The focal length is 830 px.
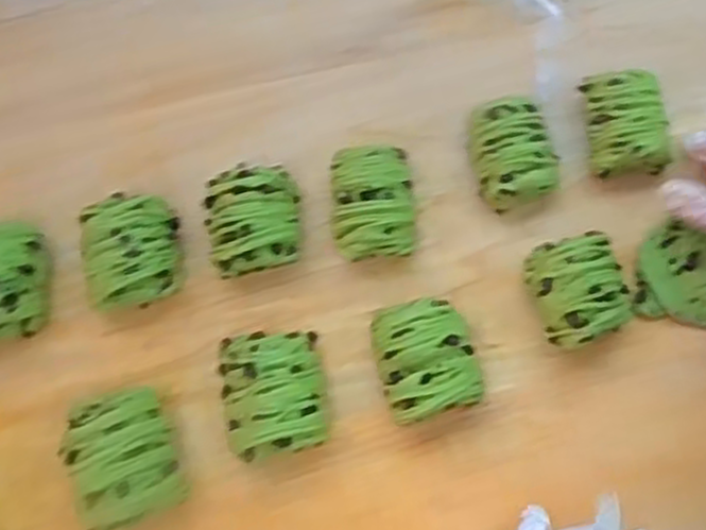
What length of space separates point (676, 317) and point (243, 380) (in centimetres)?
27.1

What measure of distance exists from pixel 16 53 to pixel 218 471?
32.8cm

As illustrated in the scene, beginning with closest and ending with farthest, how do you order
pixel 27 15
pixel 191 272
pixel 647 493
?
pixel 647 493 < pixel 191 272 < pixel 27 15

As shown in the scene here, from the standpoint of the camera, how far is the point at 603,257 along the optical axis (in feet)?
1.656

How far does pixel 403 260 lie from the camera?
0.557 m

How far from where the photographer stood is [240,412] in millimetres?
524

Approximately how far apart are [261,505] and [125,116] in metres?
0.276

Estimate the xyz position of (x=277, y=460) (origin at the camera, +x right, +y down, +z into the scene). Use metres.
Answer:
(-0.042, 0.117, 0.553)

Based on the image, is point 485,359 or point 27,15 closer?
point 485,359

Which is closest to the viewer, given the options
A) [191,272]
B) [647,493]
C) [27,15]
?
[647,493]

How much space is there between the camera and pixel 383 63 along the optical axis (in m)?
0.599

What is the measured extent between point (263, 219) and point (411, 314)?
0.365ft

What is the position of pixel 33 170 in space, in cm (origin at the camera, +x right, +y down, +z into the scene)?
(-21.2, -6.8, 61.6)

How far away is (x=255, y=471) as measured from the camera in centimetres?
55.0

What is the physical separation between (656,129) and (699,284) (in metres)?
0.103

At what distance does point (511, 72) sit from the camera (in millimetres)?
576

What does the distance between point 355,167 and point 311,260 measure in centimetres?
6.8

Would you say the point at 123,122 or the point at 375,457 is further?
the point at 123,122

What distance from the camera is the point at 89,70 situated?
62.2 cm

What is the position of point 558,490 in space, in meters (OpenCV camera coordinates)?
(0.130, 0.139, 0.526)

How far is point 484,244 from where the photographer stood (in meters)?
0.551

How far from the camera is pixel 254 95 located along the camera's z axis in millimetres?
608
